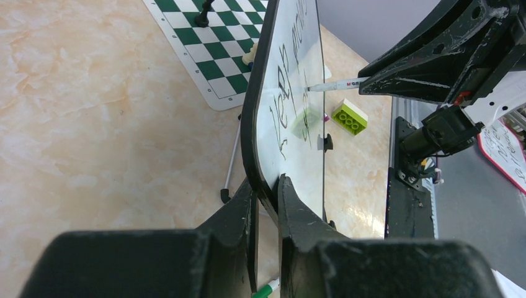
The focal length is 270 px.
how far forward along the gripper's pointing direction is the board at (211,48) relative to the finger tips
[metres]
about 0.350 m
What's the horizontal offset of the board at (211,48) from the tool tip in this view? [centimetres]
9.8 cm to the left
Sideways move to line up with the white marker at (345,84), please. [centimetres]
8.1 cm to the right
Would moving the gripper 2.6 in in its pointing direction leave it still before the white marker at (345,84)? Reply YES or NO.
YES
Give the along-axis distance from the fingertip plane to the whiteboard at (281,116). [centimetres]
about 3.5 cm
